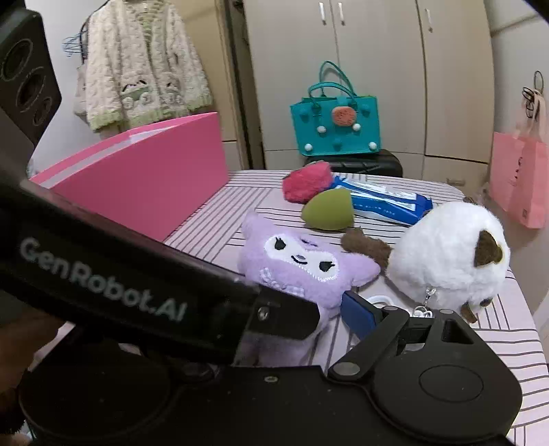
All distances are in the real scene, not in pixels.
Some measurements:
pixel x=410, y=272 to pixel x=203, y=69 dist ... 50.7 in
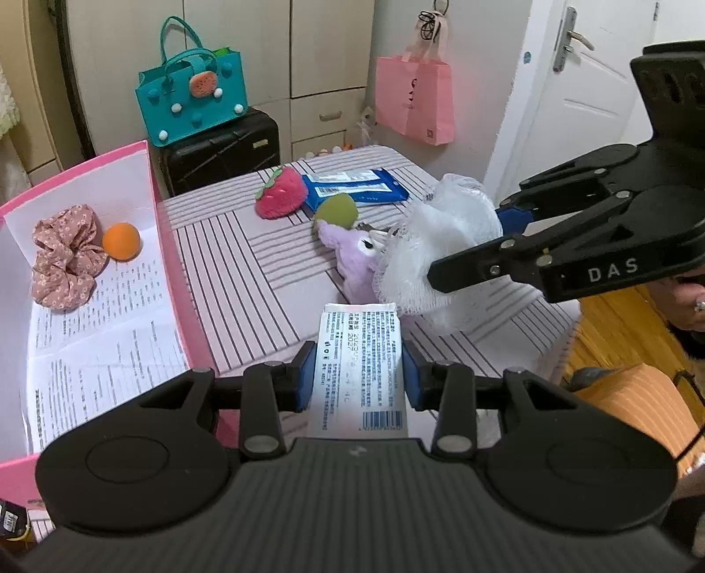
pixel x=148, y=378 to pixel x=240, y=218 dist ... 8.3 in
